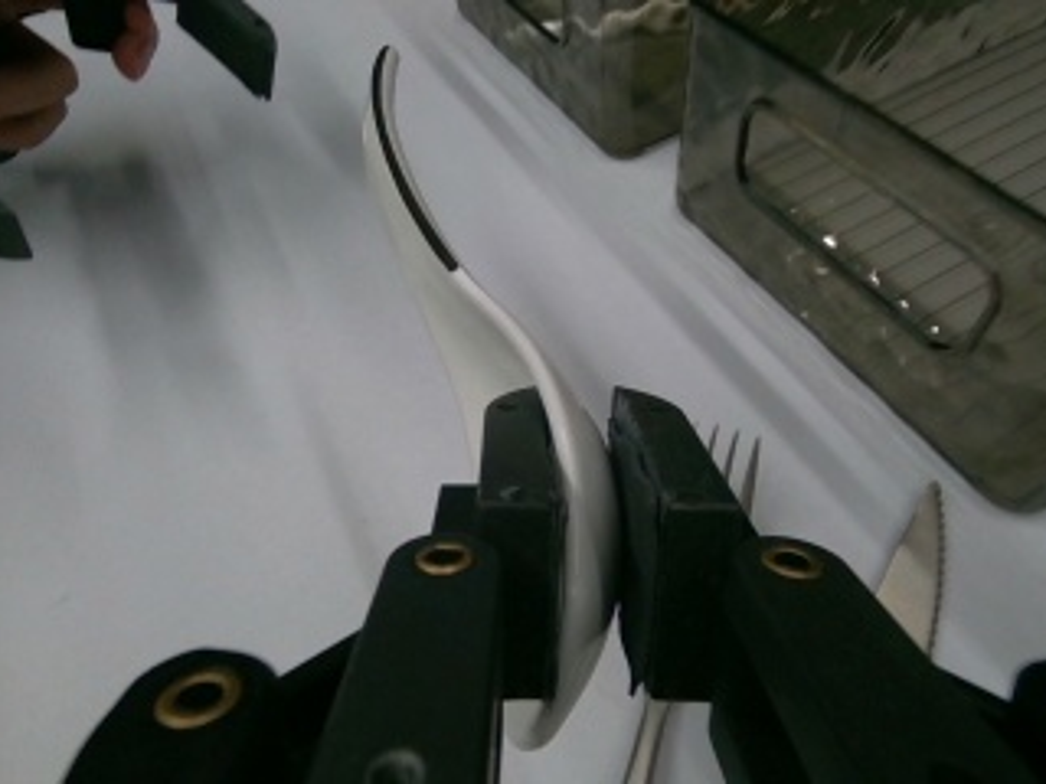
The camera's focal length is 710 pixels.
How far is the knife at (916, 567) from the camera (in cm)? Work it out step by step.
Physical size ≈ 1.2 cm
Edge pixels: (890, 564), (942, 571)
Size in the image = √((942 − 890)² + (571 − 564)²) = 52 px
Distance = focal length × physical size / size in the image = 710 × 1.2 / 52 = 16.4 cm
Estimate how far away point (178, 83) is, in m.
0.35
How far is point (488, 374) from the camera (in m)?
0.10
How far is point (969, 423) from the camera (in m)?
0.17
